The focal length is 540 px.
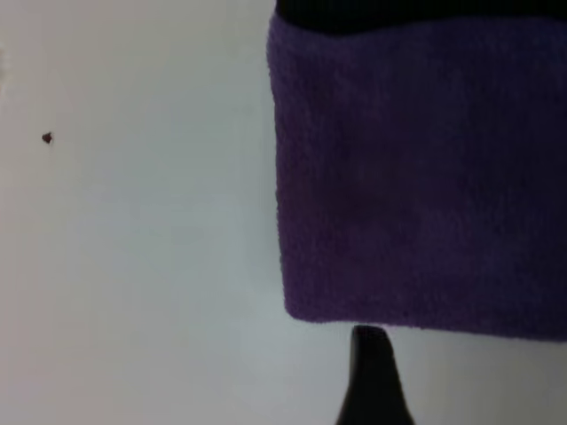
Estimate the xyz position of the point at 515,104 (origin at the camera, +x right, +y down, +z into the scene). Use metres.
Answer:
(0.076, -0.035, 0.178)

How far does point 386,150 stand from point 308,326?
0.257 ft

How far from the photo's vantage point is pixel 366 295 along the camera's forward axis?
0.202 metres

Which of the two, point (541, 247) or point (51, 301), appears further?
point (51, 301)

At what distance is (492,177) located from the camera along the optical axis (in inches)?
7.28

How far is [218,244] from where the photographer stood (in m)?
0.210

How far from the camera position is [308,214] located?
191 mm

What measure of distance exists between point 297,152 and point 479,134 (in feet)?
0.199

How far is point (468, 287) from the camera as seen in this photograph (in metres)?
0.197

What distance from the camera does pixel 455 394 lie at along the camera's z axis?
8.67 inches

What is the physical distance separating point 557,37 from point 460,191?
0.184 feet

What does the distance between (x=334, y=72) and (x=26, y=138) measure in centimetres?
11.7

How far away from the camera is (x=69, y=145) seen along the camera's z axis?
0.666 feet

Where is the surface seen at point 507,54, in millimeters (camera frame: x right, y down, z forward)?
(71, -50, 174)

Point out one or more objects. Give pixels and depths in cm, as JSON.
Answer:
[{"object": "rag", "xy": [416, 177], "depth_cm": 19.0}]

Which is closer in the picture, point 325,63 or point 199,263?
point 325,63

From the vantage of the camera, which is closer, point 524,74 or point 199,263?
point 524,74

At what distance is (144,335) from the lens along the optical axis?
225 millimetres
